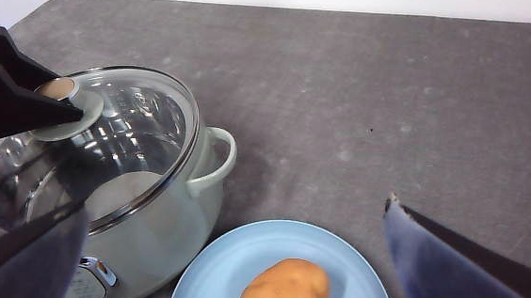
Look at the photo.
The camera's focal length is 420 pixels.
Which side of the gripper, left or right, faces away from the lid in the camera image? right
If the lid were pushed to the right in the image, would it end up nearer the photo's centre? yes
